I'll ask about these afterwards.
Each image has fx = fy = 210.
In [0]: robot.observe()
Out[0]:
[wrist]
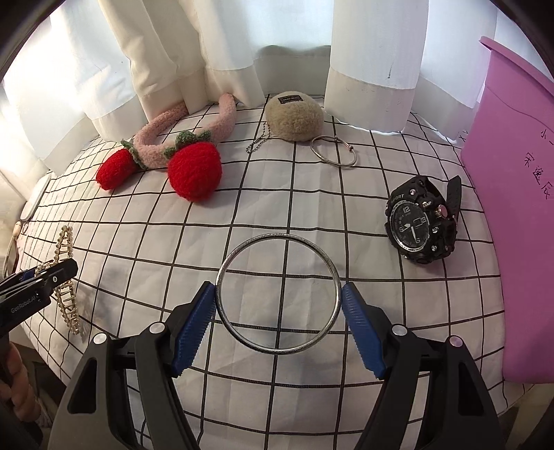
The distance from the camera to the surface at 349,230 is 168 millimetres.
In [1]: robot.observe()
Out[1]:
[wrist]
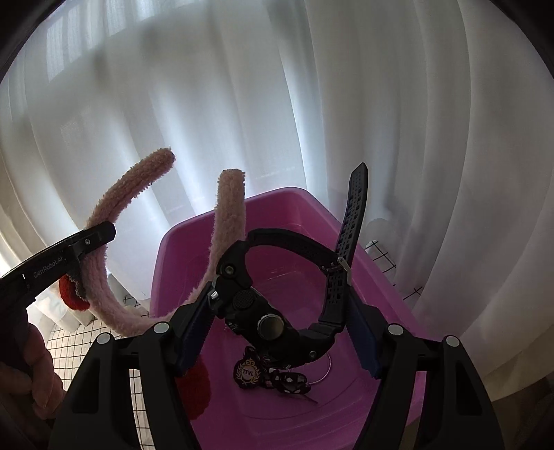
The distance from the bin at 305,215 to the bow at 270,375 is 262 millimetres.
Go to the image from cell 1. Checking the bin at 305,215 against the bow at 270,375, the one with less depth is the bow.
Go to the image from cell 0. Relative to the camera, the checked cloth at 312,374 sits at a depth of 120 millimetres.
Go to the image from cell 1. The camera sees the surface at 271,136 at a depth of 312 millimetres.
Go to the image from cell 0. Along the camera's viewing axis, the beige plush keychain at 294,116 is 194 millimetres out.
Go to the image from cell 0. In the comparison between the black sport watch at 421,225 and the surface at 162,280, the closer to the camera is the black sport watch at 421,225.
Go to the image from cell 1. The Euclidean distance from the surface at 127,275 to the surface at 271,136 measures 362 millimetres.
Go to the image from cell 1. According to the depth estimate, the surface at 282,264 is 424 millimetres from the camera.
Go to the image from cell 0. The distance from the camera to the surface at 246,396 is 113 millimetres.
